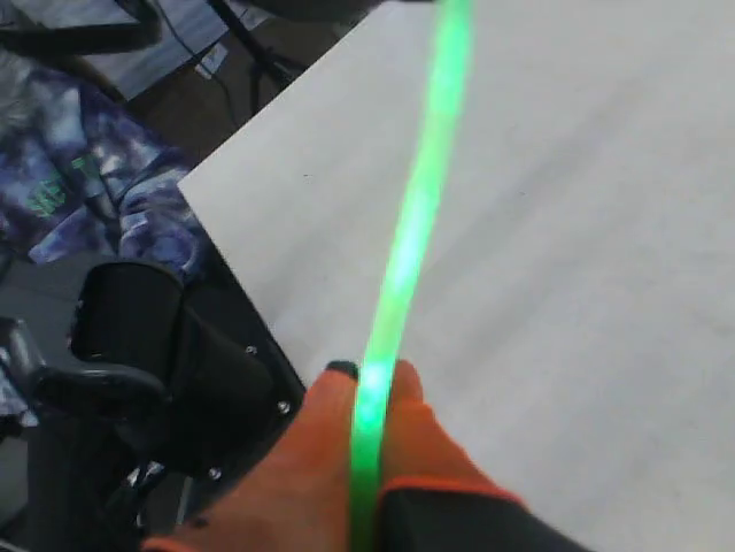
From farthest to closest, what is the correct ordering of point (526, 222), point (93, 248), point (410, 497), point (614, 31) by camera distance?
point (93, 248) > point (614, 31) > point (526, 222) > point (410, 497)

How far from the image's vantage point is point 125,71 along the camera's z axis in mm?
2017

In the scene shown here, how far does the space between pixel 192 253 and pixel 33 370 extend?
66.3cm

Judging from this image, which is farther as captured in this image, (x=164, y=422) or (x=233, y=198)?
(x=233, y=198)

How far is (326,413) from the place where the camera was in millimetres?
91

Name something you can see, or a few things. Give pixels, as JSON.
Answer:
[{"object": "stick", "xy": [405, 252]}]

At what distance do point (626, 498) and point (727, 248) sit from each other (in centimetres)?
16.3

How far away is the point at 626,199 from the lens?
40.6 cm

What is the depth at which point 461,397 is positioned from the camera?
1.265ft

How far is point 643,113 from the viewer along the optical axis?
1.454 feet

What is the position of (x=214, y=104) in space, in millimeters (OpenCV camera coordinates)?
(-550, -535, 2058)

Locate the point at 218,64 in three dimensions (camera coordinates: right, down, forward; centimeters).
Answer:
(-57.4, -72.8, 221.9)

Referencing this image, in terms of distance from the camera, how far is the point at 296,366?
1.598 ft

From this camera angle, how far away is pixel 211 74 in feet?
7.210

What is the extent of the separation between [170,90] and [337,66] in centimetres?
157.1

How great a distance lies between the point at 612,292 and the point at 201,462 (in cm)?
31.5

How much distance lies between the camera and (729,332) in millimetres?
320

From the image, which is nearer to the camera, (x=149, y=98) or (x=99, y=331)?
(x=99, y=331)
